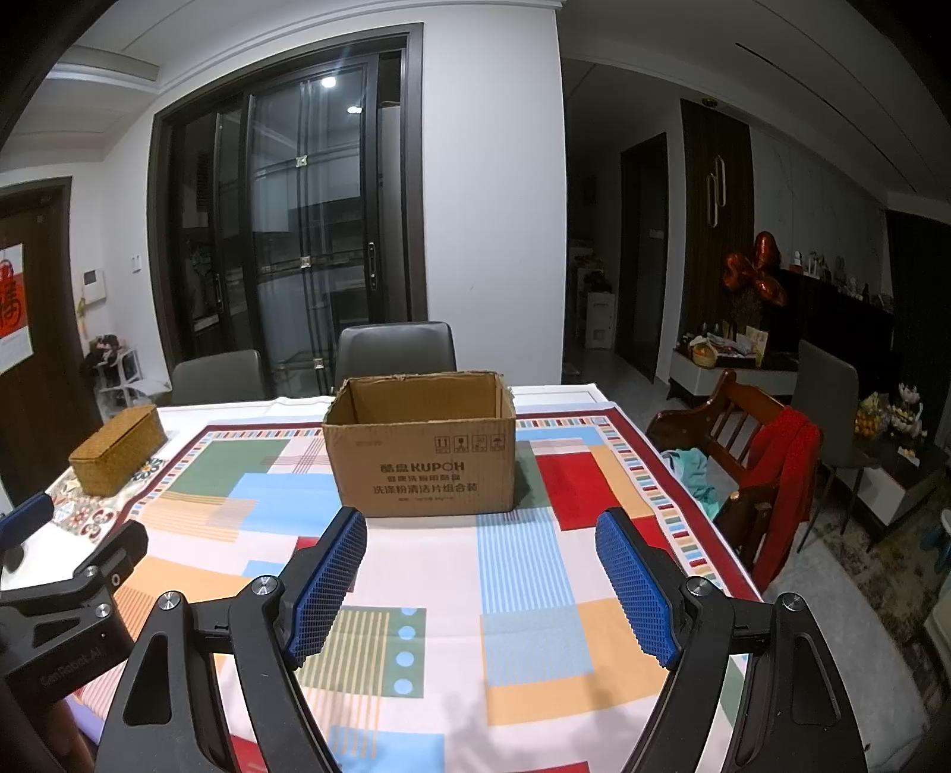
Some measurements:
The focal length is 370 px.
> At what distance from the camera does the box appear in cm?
42.3
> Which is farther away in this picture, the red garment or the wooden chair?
wooden chair
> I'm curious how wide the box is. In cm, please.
22.6
